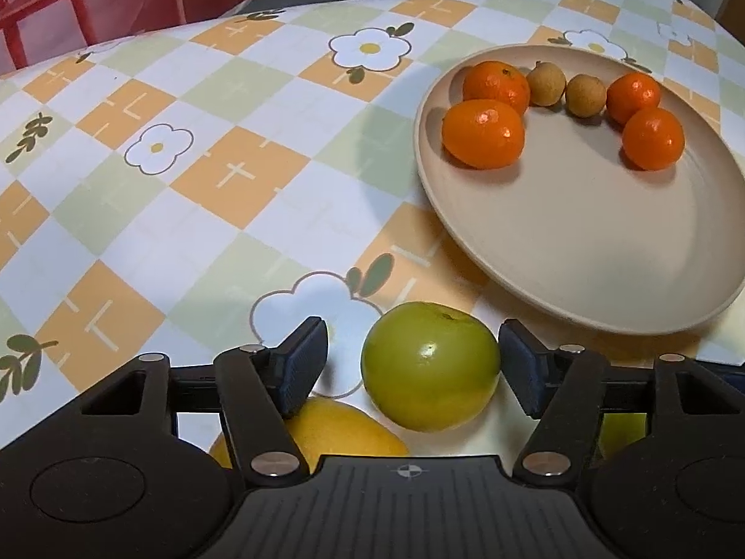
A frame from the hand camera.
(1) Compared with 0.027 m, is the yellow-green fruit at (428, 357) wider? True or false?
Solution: True
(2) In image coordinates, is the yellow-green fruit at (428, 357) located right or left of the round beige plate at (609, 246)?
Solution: Left
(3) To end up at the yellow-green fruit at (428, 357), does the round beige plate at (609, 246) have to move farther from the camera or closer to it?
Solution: Closer
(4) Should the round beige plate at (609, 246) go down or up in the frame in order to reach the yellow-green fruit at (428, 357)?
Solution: Down
